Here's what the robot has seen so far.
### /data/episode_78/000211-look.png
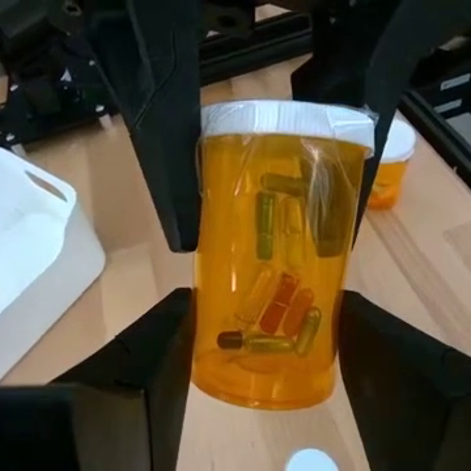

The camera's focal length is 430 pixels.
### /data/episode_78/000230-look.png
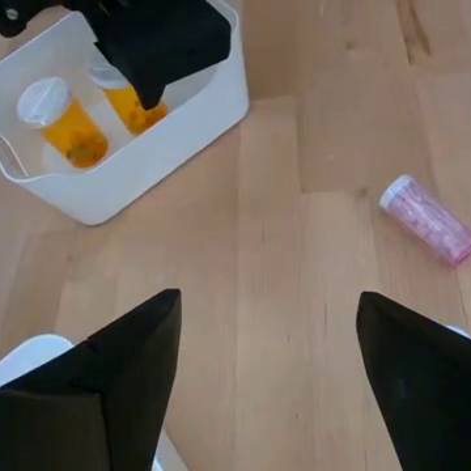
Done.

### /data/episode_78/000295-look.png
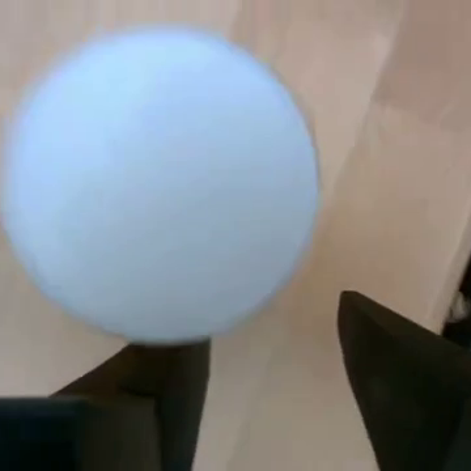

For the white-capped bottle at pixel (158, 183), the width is 4.1 cm.
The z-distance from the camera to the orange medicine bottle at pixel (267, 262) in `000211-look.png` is 9.3 cm.
